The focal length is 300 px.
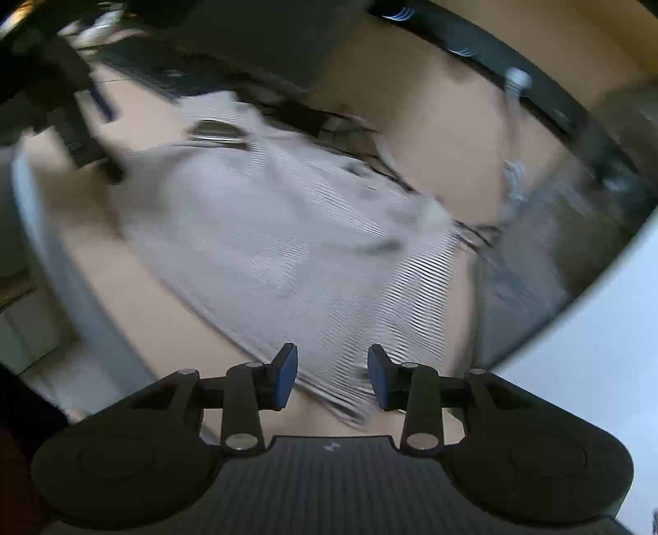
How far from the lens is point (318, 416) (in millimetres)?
187

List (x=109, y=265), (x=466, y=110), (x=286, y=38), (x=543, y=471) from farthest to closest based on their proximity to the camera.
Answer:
(x=466, y=110)
(x=286, y=38)
(x=109, y=265)
(x=543, y=471)

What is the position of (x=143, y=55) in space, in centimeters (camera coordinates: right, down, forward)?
(-28.9, -35.0, 35.4)

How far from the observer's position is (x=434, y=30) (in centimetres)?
39.5

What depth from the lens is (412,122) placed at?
1.656 ft

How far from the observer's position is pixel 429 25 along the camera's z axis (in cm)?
39.3

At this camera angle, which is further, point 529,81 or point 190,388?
point 529,81

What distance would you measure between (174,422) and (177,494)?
22mm

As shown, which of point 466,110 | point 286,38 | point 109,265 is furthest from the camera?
point 466,110

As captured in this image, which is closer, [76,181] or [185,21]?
[76,181]

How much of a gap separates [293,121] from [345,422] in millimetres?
482

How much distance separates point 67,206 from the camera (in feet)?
0.618

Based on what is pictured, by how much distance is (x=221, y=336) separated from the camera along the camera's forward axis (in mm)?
193

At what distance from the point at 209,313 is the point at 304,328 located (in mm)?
69

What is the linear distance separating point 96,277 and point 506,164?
0.574m

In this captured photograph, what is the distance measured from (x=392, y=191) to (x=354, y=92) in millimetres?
213

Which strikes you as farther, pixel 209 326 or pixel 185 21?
pixel 185 21

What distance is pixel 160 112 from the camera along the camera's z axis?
33.6 cm

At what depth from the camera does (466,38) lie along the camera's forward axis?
37.8 cm

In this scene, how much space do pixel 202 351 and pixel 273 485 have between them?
0.150m

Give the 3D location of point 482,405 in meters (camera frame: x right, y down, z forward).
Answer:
(0.038, 0.032, 0.066)

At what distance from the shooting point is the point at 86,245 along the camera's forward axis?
0.181 metres

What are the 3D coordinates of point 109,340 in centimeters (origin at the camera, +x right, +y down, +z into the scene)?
(-13.1, 4.0, 15.9)
